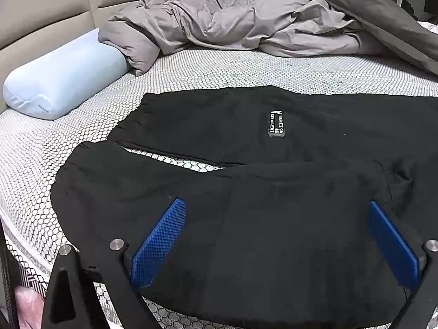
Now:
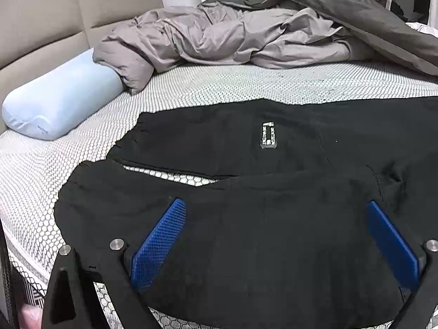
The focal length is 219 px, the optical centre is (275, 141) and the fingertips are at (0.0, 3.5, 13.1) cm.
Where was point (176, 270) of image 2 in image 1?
[176, 264]
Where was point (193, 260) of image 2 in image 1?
[194, 254]
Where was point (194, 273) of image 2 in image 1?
[195, 268]
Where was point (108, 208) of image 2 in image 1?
[107, 192]
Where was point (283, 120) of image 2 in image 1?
[292, 109]
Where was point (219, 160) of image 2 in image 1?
[224, 146]
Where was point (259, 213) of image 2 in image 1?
[266, 204]
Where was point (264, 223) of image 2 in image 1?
[271, 215]
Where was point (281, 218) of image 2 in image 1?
[288, 210]
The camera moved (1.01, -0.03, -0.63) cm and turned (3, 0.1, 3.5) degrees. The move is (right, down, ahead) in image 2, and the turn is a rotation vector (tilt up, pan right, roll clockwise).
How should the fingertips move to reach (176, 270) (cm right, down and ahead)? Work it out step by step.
In image 1: (176, 264)
Lens distortion: too large to triangulate
Depth by eye ~ 14.7 cm
Right of the camera ~ -8.3 cm
Down from the camera ~ 10.8 cm
From the fingertips = (right, down, depth) - fingertips = (-8.3, 10.8, 14.7) - (0.0, 3.5, 13.1) = (-8.3, 7.3, 1.6) cm
Is that point where the fingertips would close? no
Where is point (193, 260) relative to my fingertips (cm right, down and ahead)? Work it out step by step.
In image 1: (194, 254)
Lens distortion: too large to triangulate
Depth by eye ~ 15.5 cm
Right of the camera ~ -6.9 cm
Down from the camera ~ 10.0 cm
From the fingertips = (right, down, depth) - fingertips = (-6.9, 10.0, 15.5) - (0.0, 3.5, 13.1) = (-6.9, 6.5, 2.4) cm
Is that point where the fingertips would close? no
